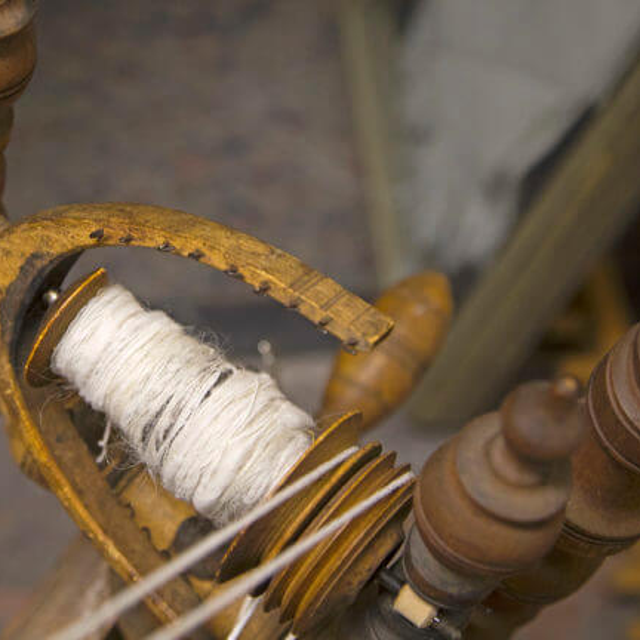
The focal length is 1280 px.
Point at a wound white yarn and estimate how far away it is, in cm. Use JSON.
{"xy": [182, 403], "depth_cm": 39.5}
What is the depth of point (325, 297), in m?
0.365
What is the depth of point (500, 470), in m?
0.325
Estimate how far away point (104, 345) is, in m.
0.394
